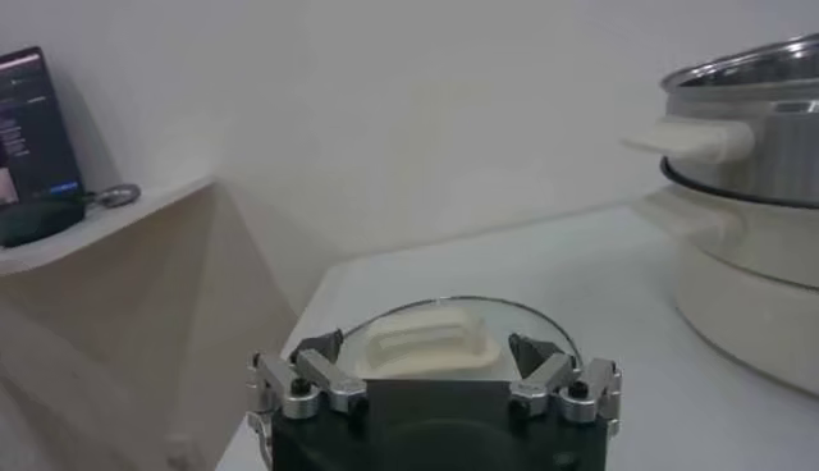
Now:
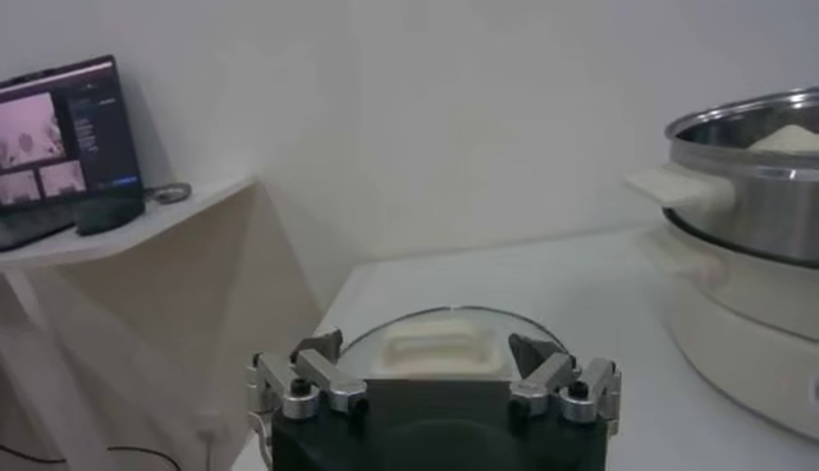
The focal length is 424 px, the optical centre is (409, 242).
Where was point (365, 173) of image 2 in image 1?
[333, 164]
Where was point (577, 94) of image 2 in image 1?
[551, 68]
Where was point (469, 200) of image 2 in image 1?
[445, 186]
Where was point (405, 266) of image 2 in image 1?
[382, 261]
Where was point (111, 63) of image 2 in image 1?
[38, 56]
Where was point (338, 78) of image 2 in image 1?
[297, 63]
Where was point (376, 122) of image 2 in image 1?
[342, 108]
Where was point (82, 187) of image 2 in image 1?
[13, 198]
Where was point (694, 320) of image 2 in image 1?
[703, 287]
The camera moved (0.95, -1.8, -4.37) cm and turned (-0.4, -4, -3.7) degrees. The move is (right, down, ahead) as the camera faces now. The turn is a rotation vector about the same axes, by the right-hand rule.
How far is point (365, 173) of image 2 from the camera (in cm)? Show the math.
Match in image 1: (333, 164)
Lens distortion: small
Corrected for the turn = (333, 164) rotated by (0.4, 4, 3.7) degrees = (368, 158)
Shift in y = 158 − 173 = -15 px
Pixels from centre = 158 − 242 = -84 px
Depth = (focal length × move down − pixels from centre × move ahead) / shift = (424 × (-1.8) − (-84) × (-4.37)) / (-15) = (-763.2 − 367.08) / (-15) = -1130.28 / (-15) = 75.4 cm
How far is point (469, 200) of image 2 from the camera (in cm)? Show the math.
Match in image 1: (445, 186)
Lens distortion: small
Corrected for the turn = (445, 186) rotated by (0.4, 4, 3.7) degrees = (479, 186)
Shift in y = 186 − 200 = -14 px
Pixels from centre = 186 − 242 = -56 px
Depth = (focal length × move down − pixels from centre × move ahead) / shift = (424 × (-1.8) − (-56) × (-4.37)) / (-14) = (-763.2 − 244.72) / (-14) = -1007.92 / (-14) = 72.0 cm
